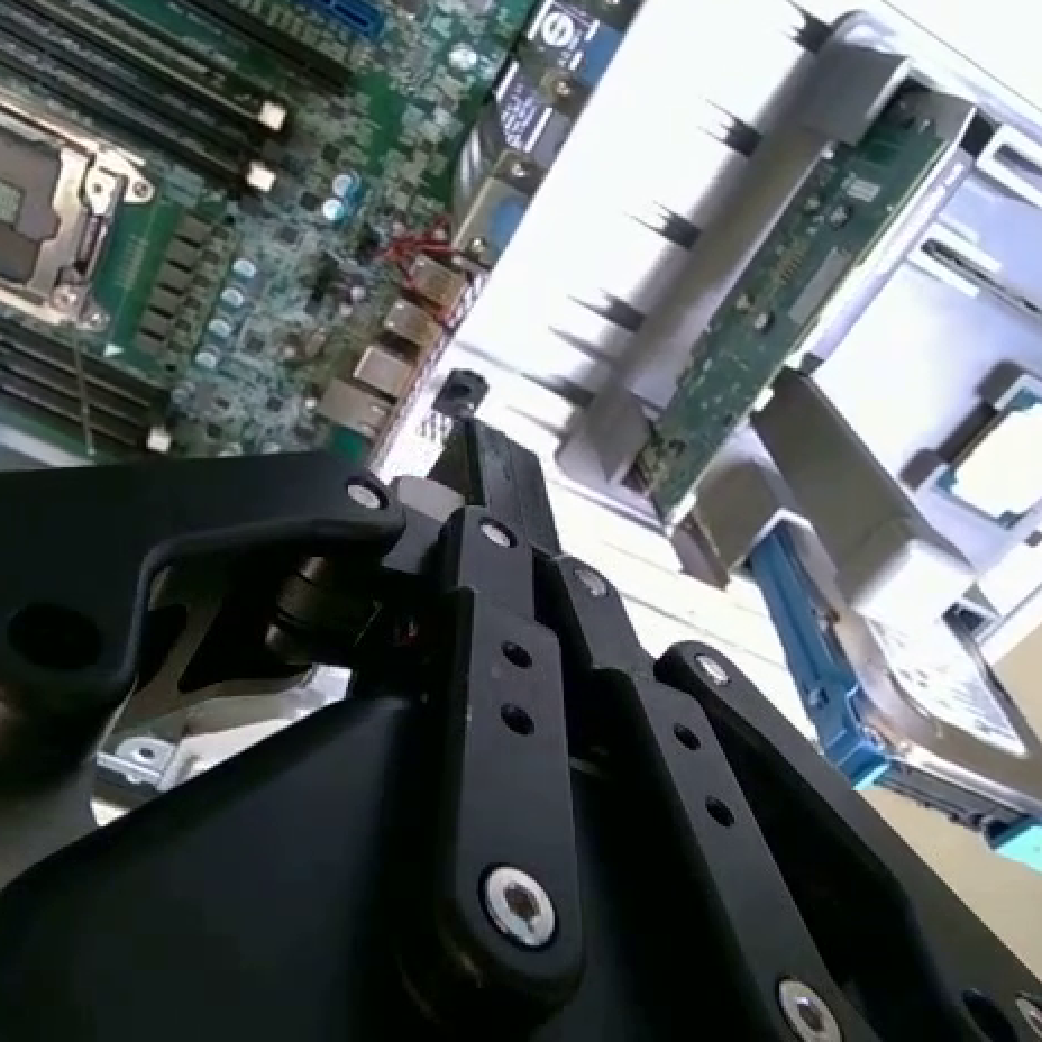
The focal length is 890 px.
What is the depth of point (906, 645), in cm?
34.3
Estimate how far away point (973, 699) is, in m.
0.34
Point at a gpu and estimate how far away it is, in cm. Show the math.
Position in the image: (760, 335)
Edges: (640, 477), (922, 102)
Span in pixels = sqrt((922 - 640)**2 + (477 - 102)**2) = 469 px
Physical span ~ 15.4 cm
Distance from the camera = focal length * physical span / span in pixels = 890 * 15.4 / 469 = 29.2 cm
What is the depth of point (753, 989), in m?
0.06
